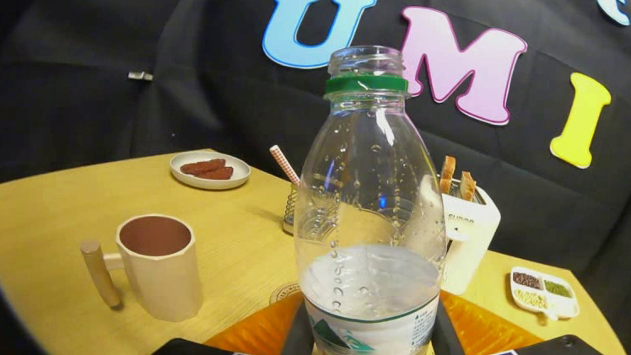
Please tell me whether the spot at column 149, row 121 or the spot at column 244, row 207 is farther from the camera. the spot at column 149, row 121
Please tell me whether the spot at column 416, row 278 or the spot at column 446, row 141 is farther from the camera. the spot at column 446, row 141
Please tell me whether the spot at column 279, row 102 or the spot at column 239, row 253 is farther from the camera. the spot at column 279, row 102
